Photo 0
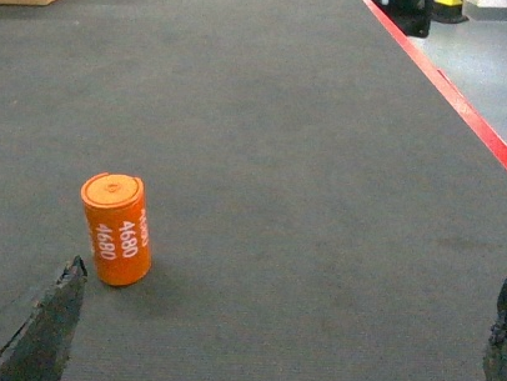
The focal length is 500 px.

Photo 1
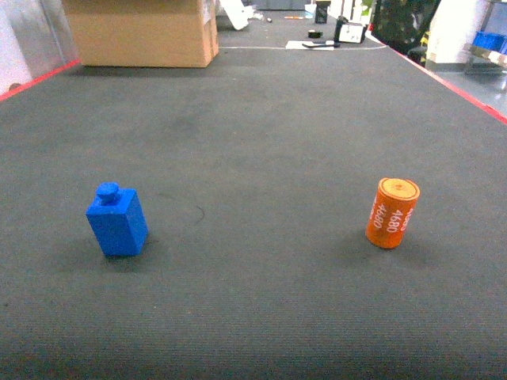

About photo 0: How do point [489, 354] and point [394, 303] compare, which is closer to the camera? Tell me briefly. point [489, 354]
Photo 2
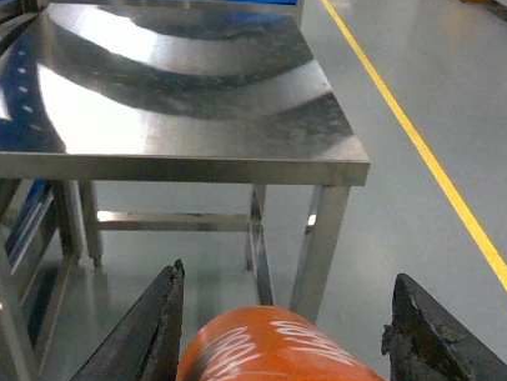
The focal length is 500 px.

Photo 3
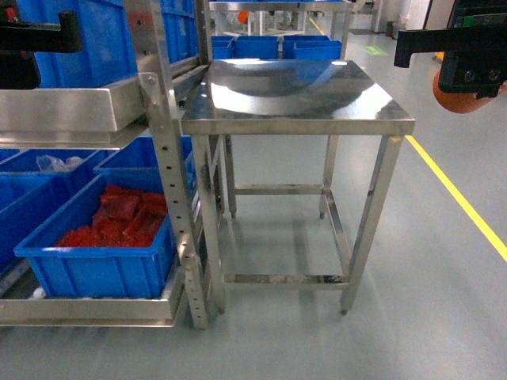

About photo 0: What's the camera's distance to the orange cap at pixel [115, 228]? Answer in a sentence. I'd estimate 369 millimeters.
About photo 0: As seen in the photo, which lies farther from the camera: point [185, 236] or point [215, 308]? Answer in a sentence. Point [185, 236] is further away.
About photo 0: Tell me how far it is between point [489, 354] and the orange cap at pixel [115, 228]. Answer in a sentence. They're about 303 millimeters apart.
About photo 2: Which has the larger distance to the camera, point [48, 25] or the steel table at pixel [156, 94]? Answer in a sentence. The more distant is point [48, 25].
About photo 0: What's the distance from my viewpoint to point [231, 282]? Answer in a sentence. The depth is 417 millimeters.
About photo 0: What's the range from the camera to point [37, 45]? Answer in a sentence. The camera is 906 millimeters from point [37, 45].
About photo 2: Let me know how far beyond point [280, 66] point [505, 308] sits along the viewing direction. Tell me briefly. 683 millimeters farther.
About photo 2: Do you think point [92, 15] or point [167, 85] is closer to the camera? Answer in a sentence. Point [167, 85] is nearer the lens.
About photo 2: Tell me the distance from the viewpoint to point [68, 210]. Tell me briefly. About 1355 millimeters.
